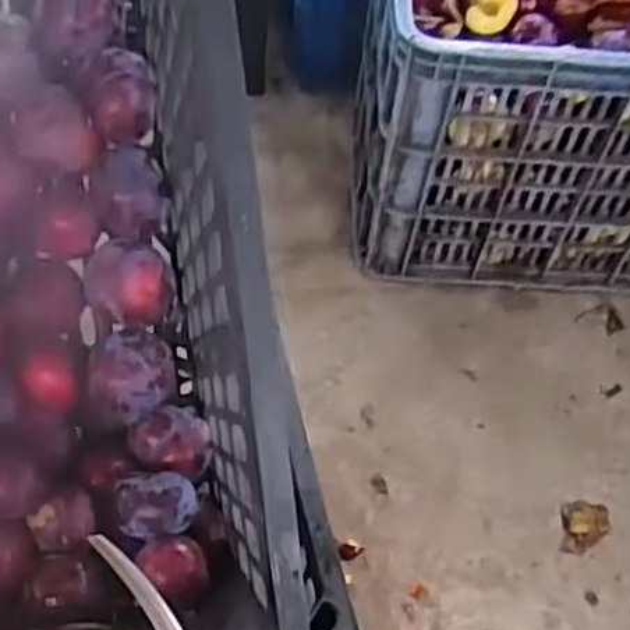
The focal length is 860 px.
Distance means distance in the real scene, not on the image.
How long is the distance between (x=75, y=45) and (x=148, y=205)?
10.6 cm

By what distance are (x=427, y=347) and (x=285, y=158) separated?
1.161 ft

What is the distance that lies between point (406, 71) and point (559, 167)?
0.674 ft

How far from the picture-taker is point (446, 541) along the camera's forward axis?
866 mm

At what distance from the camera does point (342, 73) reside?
123.3 cm

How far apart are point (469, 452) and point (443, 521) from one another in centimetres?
9.2

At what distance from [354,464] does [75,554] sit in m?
0.429

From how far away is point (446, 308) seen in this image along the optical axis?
1098 mm

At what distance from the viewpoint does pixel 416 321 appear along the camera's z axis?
3.504 feet

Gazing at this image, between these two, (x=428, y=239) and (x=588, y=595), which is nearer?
(x=588, y=595)

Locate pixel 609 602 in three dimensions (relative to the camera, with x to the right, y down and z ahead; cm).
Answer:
(29.6, 29.0, 84.1)

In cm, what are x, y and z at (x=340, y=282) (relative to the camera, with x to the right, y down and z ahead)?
(2.9, -3.2, 107.0)

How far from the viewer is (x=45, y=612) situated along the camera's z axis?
520 millimetres

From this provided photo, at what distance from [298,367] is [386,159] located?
240 millimetres

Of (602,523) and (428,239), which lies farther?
(428,239)

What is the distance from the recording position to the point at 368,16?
1160 mm

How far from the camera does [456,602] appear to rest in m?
0.821

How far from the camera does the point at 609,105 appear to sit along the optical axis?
0.903 m

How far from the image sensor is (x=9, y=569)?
52.3 cm

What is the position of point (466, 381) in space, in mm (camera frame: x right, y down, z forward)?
(174, 83, 1016)
